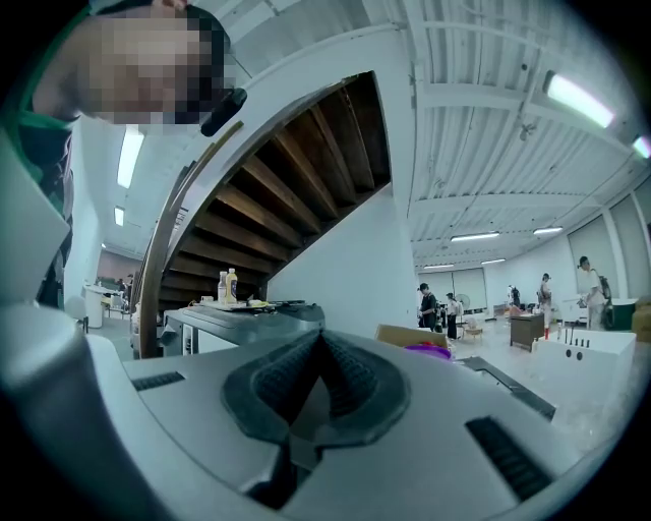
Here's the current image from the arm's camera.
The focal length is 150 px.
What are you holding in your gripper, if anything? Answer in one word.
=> Nothing
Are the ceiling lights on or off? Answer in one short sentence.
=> The ceiling lights are on.
Need the closer of the spot at pixel column 361, row 156 and the spot at pixel column 254, row 250 to the camera.
=> The spot at pixel column 361, row 156 is closest.
is the spot at pixel column 387, row 239 closer than 100 cm to the camera
=> No
Need to know the nearer one: the spot at pixel column 245, row 330 or the wooden staircase @ column 275, row 192.
=> Closer: the spot at pixel column 245, row 330
Taking 200 cm as the threshold, is the spot at pixel column 192, row 253 beyond it from the camera?
=> No
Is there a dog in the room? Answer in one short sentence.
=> No, there is no dog in view.
